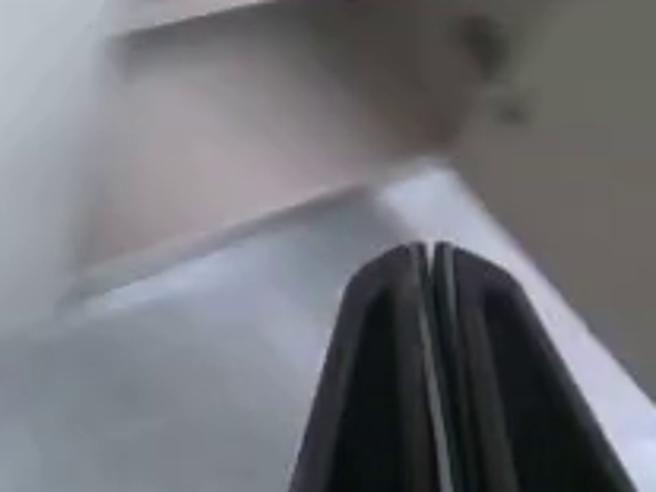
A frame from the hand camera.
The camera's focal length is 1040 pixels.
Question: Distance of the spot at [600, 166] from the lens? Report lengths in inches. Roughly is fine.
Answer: 32 in

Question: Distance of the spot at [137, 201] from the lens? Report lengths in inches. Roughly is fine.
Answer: 32 in

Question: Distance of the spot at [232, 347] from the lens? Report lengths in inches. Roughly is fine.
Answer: 36 in

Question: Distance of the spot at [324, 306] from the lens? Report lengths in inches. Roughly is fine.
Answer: 38 in

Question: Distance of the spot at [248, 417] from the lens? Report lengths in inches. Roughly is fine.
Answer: 35 in

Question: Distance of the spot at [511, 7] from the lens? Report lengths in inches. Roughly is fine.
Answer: 33 in

